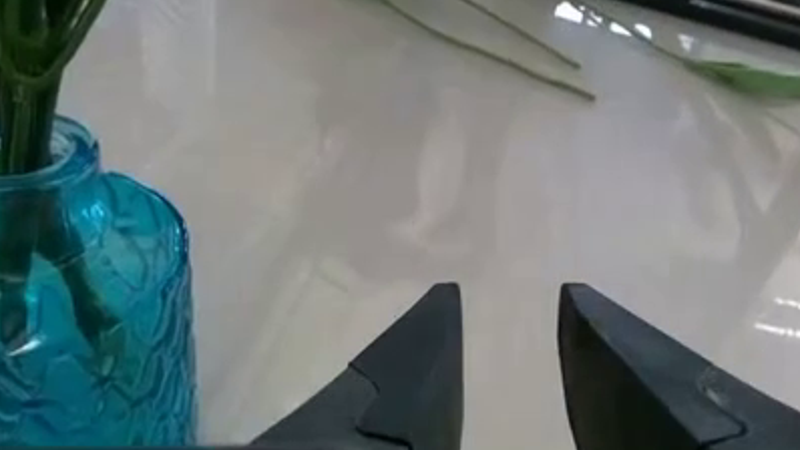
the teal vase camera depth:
12.0 cm
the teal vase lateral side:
left
